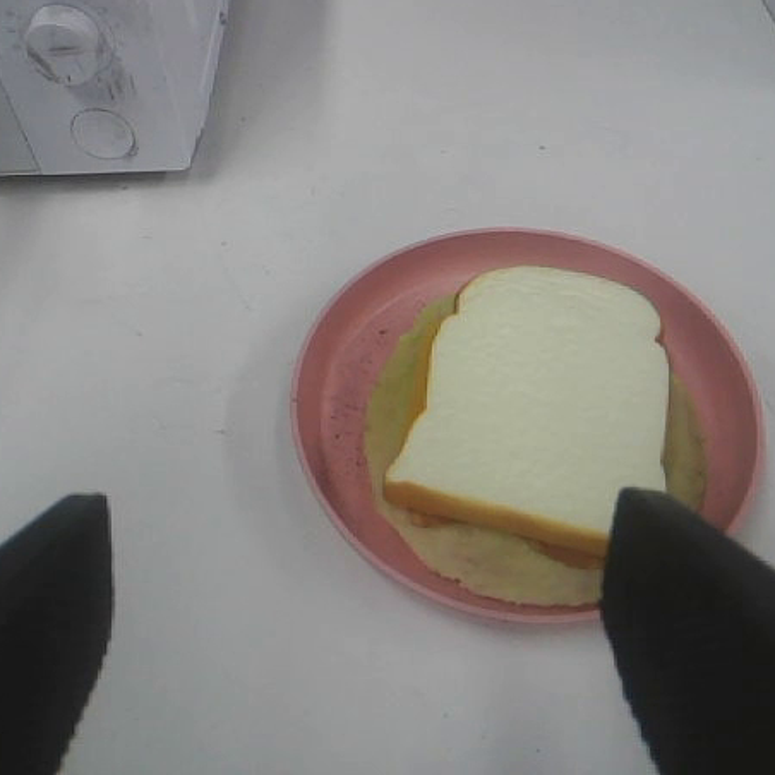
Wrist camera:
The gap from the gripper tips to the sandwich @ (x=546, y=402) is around 9.8 inches.
